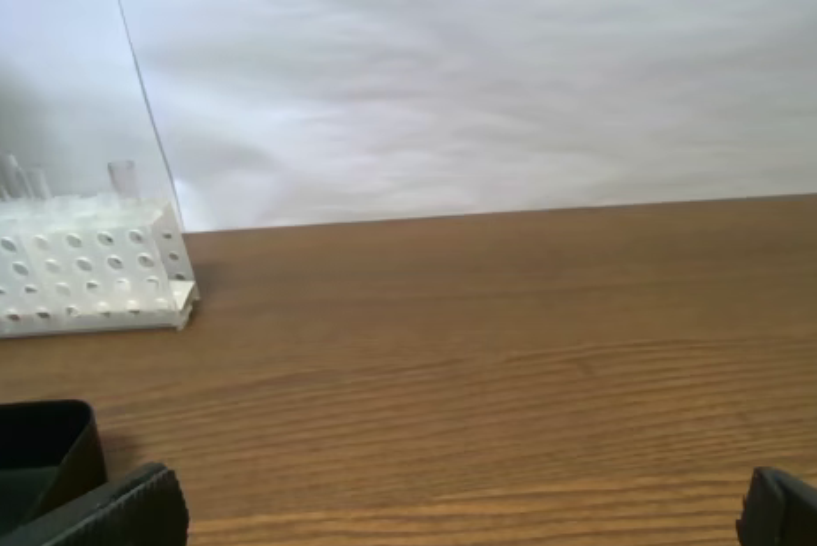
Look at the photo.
Input: From the jaws, how far left or right is the white perforated plastic rack seen at (66, 264)?
Output: Left 31.2 centimetres.
Input: What's the range from the camera to the white perforated plastic rack seen at (66, 264)?
Output: 42.0 centimetres.
